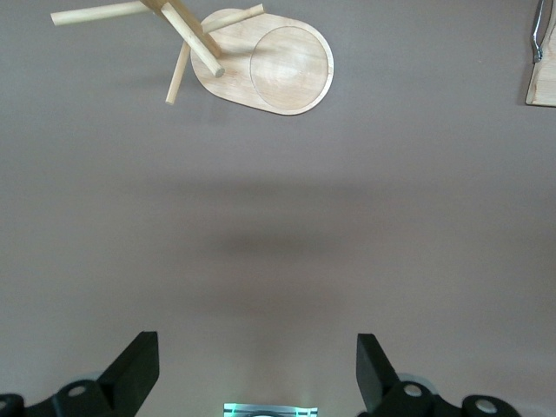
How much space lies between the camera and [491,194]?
1.880 ft

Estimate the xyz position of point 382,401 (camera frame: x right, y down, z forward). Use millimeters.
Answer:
(31, 59, 103)

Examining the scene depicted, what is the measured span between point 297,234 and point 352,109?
0.228 meters

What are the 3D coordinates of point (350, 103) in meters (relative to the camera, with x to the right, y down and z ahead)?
(0.111, -0.173, 0.535)

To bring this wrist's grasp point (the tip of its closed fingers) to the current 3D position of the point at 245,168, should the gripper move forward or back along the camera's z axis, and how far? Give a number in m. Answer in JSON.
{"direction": "forward", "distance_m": 0.400}

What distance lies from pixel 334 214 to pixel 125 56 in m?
0.418

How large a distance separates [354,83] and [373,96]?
3.6 cm

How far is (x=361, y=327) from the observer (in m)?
0.646

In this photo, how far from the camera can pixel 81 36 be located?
50.9cm

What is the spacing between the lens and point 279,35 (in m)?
0.502

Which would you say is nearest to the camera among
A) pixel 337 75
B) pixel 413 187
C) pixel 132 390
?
pixel 132 390

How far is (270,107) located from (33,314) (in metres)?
0.596

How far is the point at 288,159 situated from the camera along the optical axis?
55.9 centimetres

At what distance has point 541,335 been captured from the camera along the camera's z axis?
2.132ft

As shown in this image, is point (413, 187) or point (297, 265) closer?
point (413, 187)

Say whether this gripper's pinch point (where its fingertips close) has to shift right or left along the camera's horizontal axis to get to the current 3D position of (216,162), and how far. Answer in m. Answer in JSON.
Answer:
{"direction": "left", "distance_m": 0.096}

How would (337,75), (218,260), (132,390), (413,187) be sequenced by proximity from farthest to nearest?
(218,260)
(413,187)
(337,75)
(132,390)

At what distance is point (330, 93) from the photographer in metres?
0.531

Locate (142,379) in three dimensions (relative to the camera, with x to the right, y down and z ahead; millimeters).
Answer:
(-55, 66, 132)

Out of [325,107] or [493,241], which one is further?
[493,241]

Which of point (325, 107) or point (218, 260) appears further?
point (218, 260)

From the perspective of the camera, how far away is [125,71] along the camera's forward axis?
1.714ft

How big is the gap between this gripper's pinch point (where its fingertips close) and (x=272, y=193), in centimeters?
42.1

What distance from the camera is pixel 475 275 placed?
2.019 feet

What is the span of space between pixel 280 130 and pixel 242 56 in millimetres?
124

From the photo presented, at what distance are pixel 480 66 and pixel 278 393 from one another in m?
0.702

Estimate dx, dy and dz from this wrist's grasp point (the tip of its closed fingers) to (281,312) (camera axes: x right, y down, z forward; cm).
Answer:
(1.3, 12.8, 47.4)
